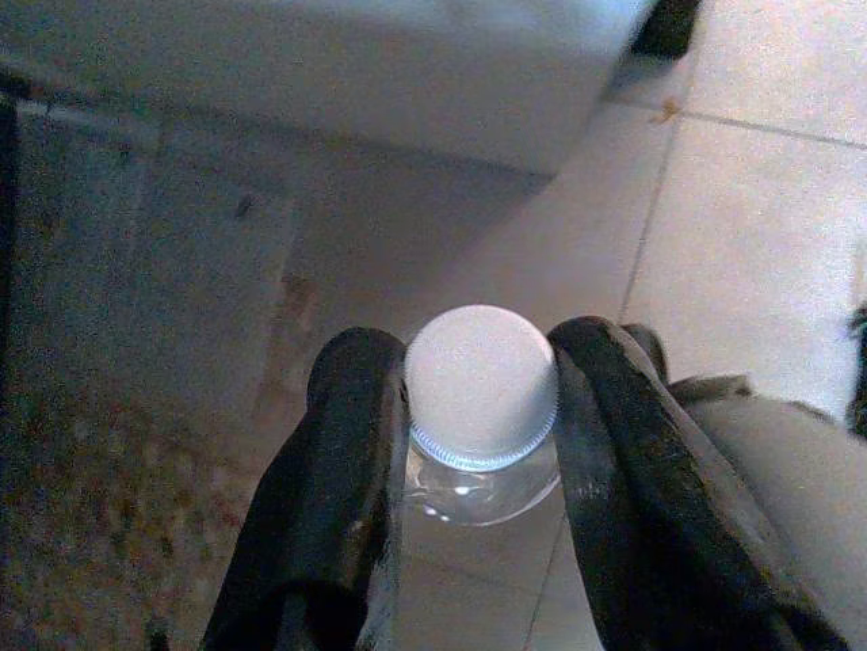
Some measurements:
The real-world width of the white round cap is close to 2.6 centimeters.
